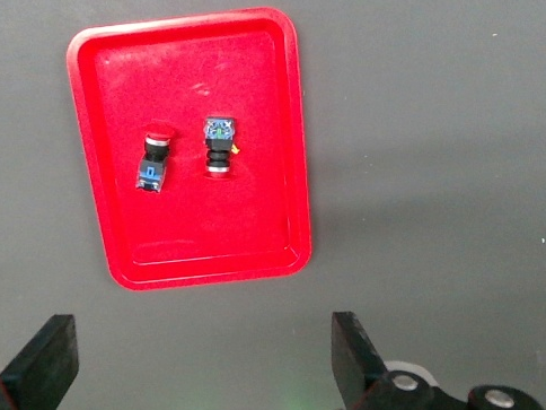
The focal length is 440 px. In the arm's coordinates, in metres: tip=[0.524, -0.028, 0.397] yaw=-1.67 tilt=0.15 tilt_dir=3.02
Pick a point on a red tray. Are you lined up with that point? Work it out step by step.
Red tray: pixel (176, 72)
Going straight down, the gripper lands at: (225, 155)
Error right in the picture ≈ -0.058 m
Error up in the picture ≈ 0.099 m
Picture right, in the arm's axes = (cos(yaw), sin(yaw)) = (cos(-1.67), sin(-1.67)) = (-0.099, -0.995)
Picture up, in the arm's axes = (-sin(yaw), cos(yaw)) = (0.995, -0.099)
Move = error right × picture right + error up × picture up = -0.058 × (-0.099, -0.995) + 0.099 × (0.995, -0.099) = (0.104, 0.048) m
Goal = tip + move = (0.524, -0.028) + (0.104, 0.048) = (0.628, 0.020) m
Length of the move = √(0.104² + 0.048²) = 0.115 m
Lined up (within 0.02 m)? 0.115 ≥ 0.02, so no
